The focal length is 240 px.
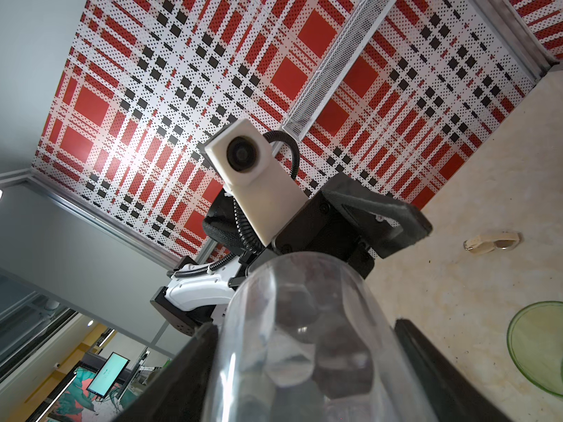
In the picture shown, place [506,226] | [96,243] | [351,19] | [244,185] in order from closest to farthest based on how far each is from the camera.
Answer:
[244,185] → [506,226] → [351,19] → [96,243]

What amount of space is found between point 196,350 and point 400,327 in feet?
0.238

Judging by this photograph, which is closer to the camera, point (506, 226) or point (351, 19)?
point (506, 226)

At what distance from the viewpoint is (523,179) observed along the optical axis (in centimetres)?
40.1

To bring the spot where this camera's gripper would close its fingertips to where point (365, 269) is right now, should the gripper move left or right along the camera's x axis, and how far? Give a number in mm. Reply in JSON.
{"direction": "right", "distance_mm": 54}

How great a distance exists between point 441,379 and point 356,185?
0.103 m

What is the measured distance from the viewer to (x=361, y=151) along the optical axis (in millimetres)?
645

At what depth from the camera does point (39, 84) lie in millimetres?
645

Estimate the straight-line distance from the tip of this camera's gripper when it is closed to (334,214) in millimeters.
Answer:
97

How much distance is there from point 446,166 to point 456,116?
127 millimetres

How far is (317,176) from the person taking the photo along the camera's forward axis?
682 millimetres

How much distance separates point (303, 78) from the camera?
1.953 feet

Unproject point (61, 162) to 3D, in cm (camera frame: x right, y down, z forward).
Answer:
(-60.8, -12.9, 73.4)

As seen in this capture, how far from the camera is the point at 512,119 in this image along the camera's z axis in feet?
1.627

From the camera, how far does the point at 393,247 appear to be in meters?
0.147

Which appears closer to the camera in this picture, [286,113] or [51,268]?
[286,113]

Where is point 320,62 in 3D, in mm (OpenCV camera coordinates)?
(101, -348, 579)

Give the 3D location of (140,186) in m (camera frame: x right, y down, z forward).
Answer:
(-0.402, -0.068, 0.735)

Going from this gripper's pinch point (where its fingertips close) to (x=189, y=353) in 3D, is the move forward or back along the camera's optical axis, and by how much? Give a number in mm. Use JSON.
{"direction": "back", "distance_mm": 18}

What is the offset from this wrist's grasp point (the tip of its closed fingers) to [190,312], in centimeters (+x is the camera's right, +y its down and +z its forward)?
(-16.7, 11.9, 34.7)

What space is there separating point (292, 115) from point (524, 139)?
50.8 centimetres

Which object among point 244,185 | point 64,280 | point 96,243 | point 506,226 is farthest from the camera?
point 64,280

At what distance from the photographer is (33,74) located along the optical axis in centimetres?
62.2

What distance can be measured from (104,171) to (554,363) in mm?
995

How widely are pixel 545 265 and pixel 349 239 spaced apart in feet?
1.196

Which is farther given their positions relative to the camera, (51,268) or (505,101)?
(51,268)

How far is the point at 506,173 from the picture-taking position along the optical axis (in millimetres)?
439
